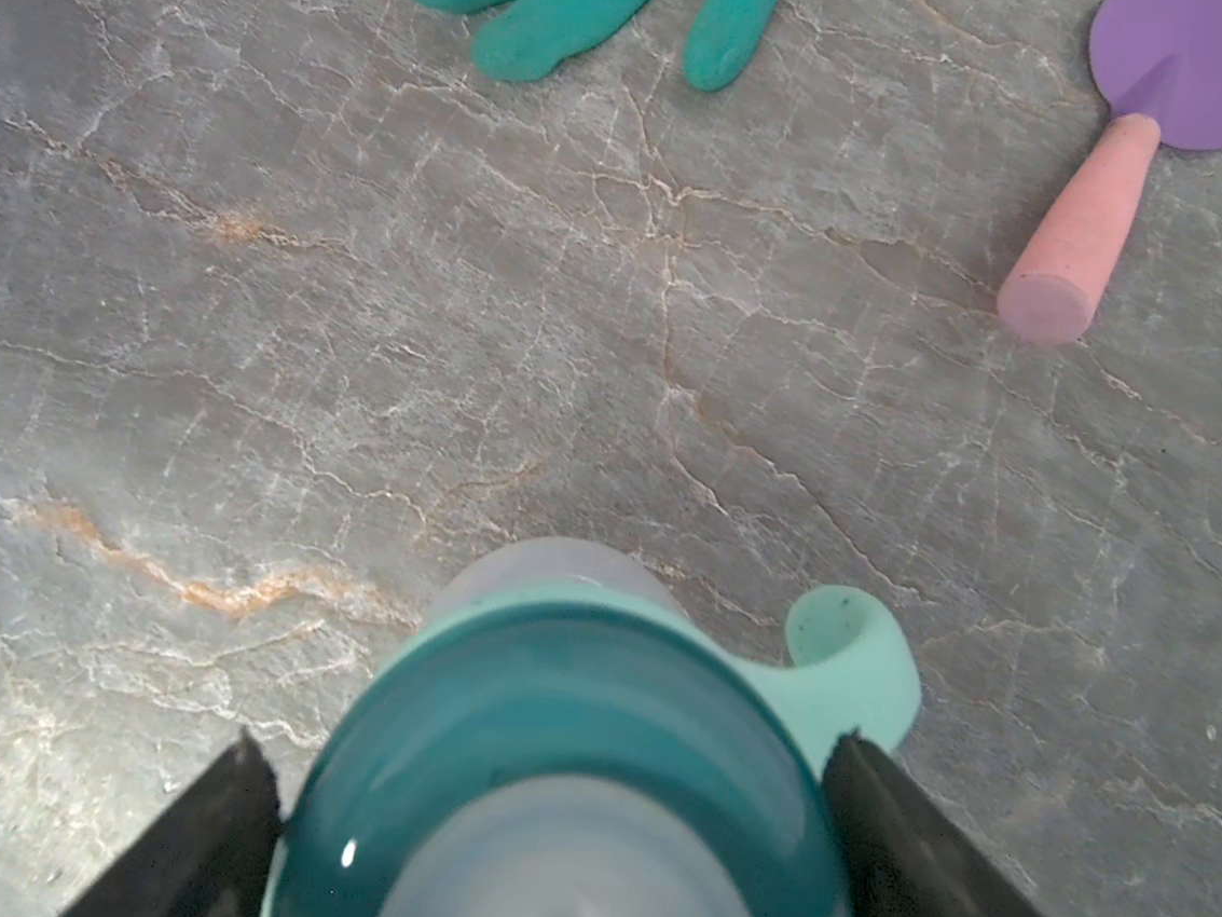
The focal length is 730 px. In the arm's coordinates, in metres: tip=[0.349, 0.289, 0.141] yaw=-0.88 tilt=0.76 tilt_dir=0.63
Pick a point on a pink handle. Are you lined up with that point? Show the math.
Pink handle: pixel (1053, 288)
Spot straight below the gripper: (522, 691)
Offset right in the picture ≈ 0.155 m
Offset up in the picture ≈ 0.109 m
Picture right, in the arm's axes = (cos(yaw), sin(yaw)) = (cos(-0.88), sin(-0.88)) = (0.637, -0.771)
Picture up, in the arm's axes = (-sin(yaw), cos(yaw)) = (0.771, 0.637)
Move = offset right × picture right + offset up × picture up = 0.155 × (0.637, -0.771) + 0.109 × (0.771, 0.637) = (0.183, -0.050) m
Target = tip + move = (0.349, 0.289) + (0.183, -0.050) = (0.532, 0.239) m
Length of the move = √(0.183² + (-0.050)²) = 0.190 m
Lined up (within 0.02 m)? 0.190 ≥ 0.02, so no
